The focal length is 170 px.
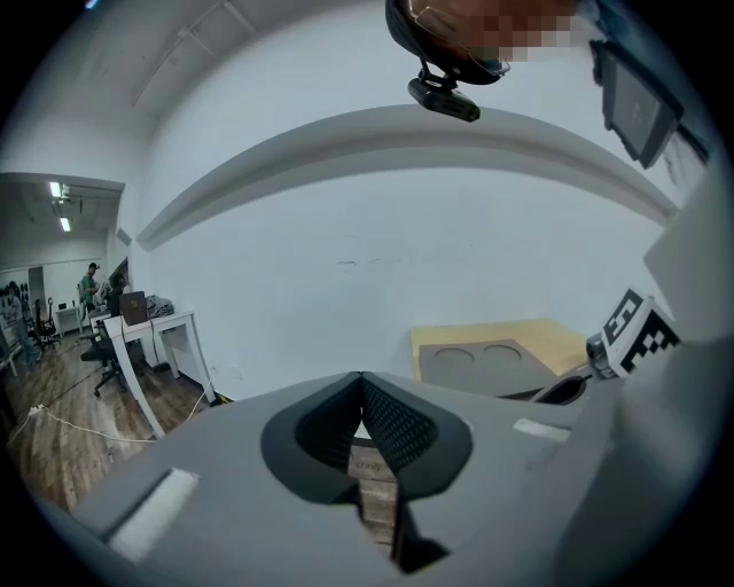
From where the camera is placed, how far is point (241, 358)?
0.895m

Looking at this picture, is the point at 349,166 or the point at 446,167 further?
the point at 349,166

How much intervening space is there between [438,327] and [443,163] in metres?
0.628

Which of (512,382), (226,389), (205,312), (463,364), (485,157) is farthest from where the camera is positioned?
(226,389)

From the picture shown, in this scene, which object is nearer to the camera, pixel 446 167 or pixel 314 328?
pixel 446 167

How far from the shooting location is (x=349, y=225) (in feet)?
2.117

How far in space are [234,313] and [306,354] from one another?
1.664ft

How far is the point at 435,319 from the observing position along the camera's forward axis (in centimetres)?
63.1

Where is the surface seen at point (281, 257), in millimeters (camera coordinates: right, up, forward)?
(-382, 156, 727)

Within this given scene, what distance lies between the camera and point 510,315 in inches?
22.27

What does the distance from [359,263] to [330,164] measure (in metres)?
0.442

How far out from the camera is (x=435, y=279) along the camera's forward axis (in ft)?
1.998

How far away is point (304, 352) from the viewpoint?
77.6 centimetres

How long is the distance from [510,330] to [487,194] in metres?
0.508

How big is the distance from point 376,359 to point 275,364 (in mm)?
556

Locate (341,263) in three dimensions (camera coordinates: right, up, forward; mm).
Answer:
(-99, 114, 673)

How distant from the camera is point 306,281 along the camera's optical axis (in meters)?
0.717

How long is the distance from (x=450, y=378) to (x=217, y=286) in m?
1.212

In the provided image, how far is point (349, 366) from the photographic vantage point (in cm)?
73.6

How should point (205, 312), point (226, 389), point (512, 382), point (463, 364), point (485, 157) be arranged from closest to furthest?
1. point (512, 382)
2. point (463, 364)
3. point (485, 157)
4. point (205, 312)
5. point (226, 389)

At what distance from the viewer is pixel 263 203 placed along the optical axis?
71.2 cm

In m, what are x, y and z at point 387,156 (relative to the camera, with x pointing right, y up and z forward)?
(0.081, 0.530, 0.573)

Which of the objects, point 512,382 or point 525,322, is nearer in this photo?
point 512,382
